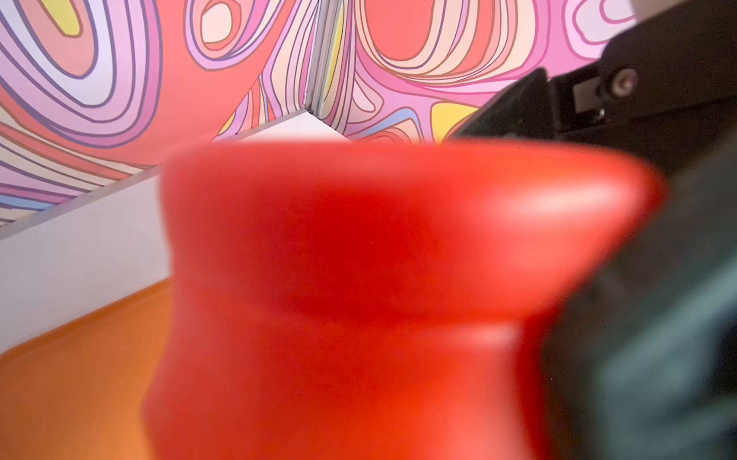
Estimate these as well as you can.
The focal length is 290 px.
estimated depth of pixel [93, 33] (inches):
13.5
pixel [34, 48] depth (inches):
12.1
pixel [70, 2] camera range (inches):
12.3
